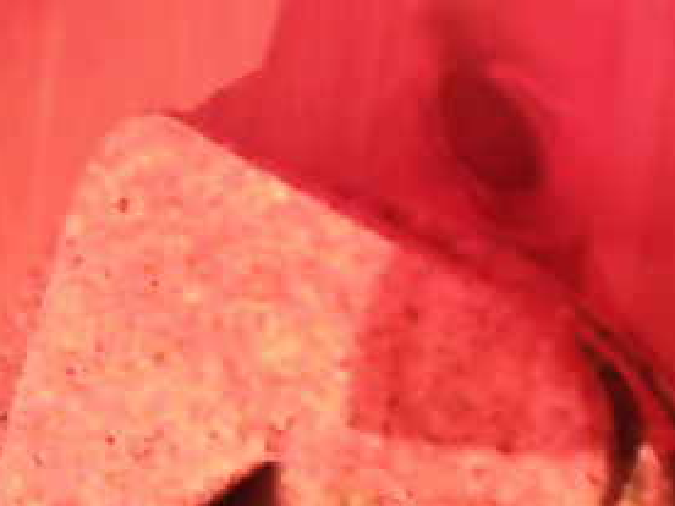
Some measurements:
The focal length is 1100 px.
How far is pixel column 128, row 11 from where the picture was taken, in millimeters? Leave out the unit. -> 253
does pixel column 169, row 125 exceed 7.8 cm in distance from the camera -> yes
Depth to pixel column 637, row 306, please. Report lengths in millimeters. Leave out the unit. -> 179
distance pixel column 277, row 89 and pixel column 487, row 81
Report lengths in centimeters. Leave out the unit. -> 5.0
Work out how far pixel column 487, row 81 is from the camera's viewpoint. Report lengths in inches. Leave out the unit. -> 7.7
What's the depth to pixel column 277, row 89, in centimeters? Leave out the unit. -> 22.6
